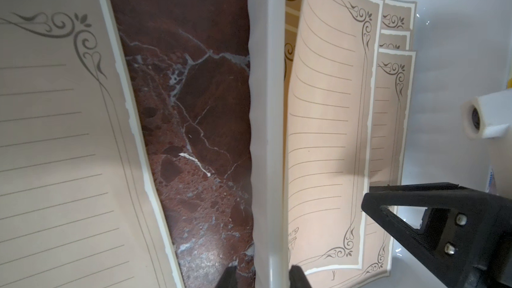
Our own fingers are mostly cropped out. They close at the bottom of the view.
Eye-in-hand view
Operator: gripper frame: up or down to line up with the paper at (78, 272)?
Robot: down
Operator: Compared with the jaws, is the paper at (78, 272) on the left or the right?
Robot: left
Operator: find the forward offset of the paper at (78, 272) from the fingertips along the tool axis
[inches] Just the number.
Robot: 0.9
